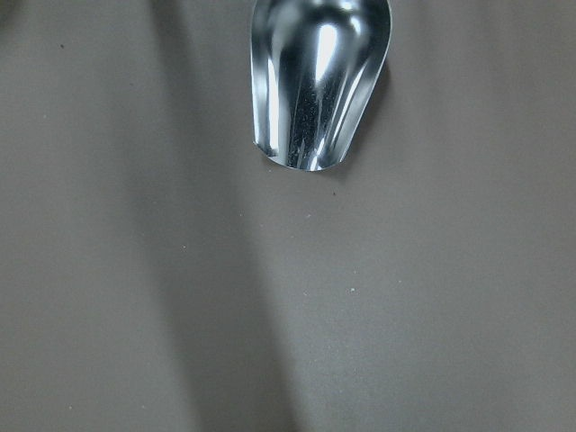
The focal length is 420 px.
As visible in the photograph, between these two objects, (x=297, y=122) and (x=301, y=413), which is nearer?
(x=297, y=122)

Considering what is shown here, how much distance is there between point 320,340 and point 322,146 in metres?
0.160

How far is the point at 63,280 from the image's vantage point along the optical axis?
1.163 feet

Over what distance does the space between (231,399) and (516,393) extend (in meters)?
0.236

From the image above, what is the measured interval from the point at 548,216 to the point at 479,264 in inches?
2.54

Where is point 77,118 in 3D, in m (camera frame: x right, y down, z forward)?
(-0.174, -0.079, 0.342)

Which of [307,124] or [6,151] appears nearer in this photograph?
[307,124]

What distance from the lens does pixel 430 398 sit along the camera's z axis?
0.344 metres

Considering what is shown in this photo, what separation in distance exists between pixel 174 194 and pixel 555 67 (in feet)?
1.029

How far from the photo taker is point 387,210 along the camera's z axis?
13.11 inches

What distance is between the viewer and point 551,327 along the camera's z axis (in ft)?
1.094

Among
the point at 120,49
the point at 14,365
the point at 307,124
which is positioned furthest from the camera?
the point at 14,365

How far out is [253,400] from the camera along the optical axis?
1.161 ft

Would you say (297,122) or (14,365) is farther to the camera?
(14,365)

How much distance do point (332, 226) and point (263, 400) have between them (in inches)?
6.31

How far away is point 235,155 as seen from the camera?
13.25 inches

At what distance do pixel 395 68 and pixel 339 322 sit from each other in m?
0.208

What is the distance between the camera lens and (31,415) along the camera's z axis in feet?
1.205

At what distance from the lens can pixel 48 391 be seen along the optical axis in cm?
36.4

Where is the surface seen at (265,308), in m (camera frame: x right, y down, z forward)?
(-0.020, 0.078, 0.346)

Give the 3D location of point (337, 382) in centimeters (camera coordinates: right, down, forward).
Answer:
(4.0, 14.0, 34.8)

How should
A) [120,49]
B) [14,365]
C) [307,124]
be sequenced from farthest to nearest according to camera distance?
[14,365] > [120,49] > [307,124]

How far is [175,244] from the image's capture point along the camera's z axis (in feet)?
1.135
